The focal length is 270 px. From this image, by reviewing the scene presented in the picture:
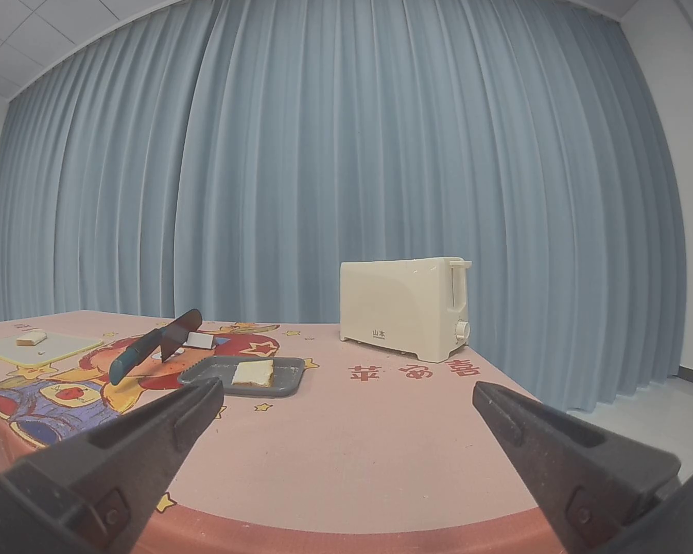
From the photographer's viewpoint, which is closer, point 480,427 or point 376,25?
point 480,427

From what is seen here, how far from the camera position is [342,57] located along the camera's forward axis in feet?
3.782

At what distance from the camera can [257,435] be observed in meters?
0.224

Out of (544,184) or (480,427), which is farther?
(544,184)

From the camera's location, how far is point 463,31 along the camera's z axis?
110.9cm

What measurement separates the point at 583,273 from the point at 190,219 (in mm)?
2034

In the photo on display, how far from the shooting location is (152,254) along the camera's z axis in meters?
1.236

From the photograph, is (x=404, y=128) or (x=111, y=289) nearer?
(x=404, y=128)

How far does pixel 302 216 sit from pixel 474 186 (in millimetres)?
825

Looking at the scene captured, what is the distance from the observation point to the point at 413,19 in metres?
1.129

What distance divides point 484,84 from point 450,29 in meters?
0.435

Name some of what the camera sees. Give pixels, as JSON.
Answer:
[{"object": "plate", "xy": [209, 373]}]

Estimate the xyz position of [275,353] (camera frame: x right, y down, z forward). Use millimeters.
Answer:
(-125, 138, 465)

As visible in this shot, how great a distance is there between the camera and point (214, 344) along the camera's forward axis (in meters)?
0.490

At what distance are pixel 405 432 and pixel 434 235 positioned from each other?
1.057m

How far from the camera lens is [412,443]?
21.1cm

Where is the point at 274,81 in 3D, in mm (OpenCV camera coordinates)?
(-389, -1033, 1182)

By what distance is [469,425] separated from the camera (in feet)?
0.747
